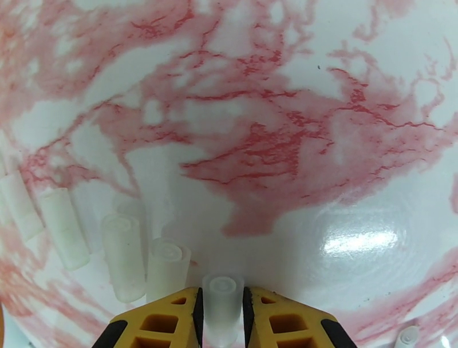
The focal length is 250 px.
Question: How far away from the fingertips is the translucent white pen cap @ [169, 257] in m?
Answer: My estimate: 0.029 m.

